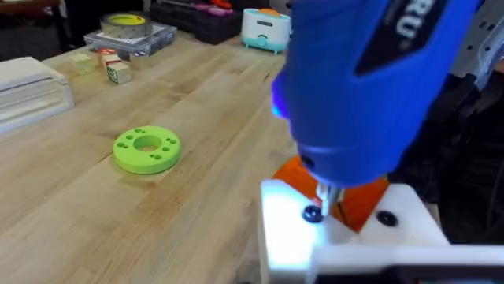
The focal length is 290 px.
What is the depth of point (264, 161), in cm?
43.3
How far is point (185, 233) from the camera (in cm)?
31.7
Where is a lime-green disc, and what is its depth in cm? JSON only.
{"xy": [147, 145], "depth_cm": 41.7}
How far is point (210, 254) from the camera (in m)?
0.303
